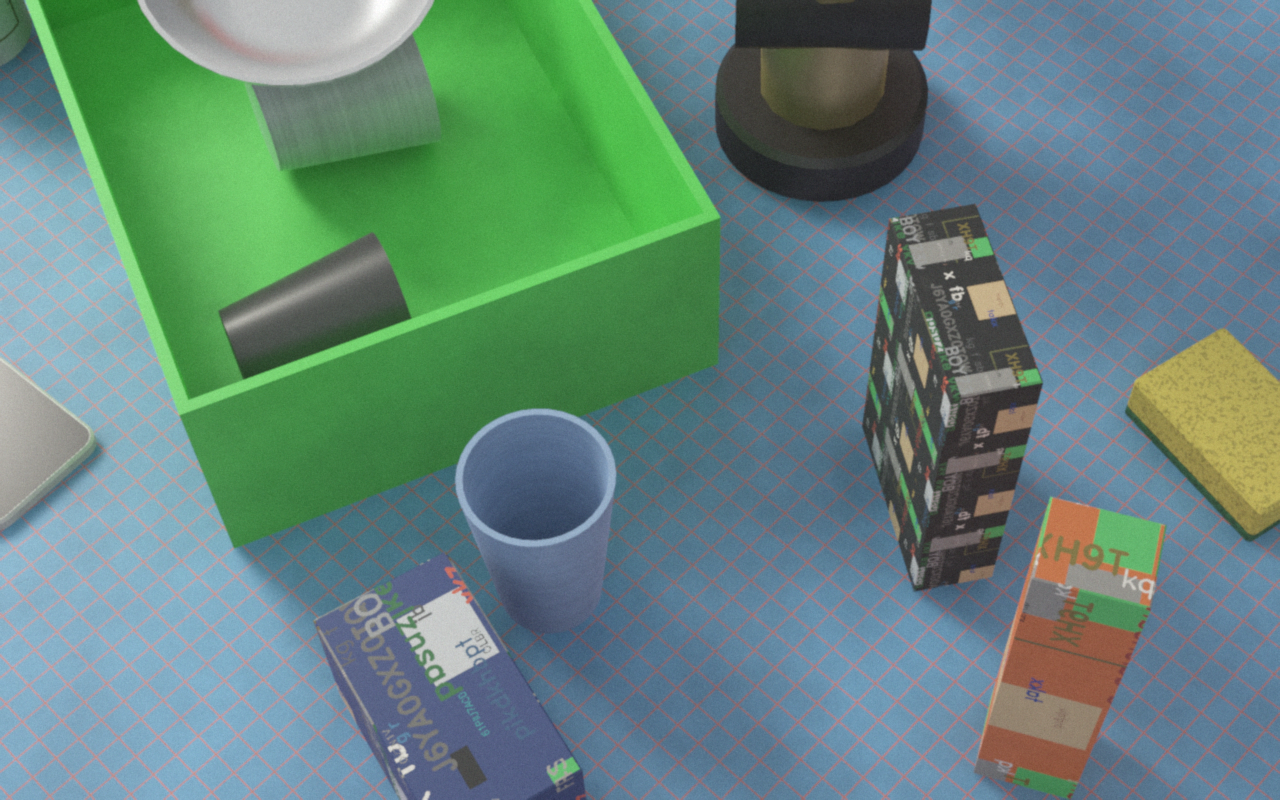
foreground pick, the sponge located at [1217, 427] vs the box located at [947, 395]: box
true distance the spot at [1129, 372] to the cup located at [350, 113] (metres): 0.42
farther of the cup located at [350, 113] and the spot at [199, 458]: cup located at [350, 113]
the spot at [1129, 372] distance from viewpoint (metres): 0.99
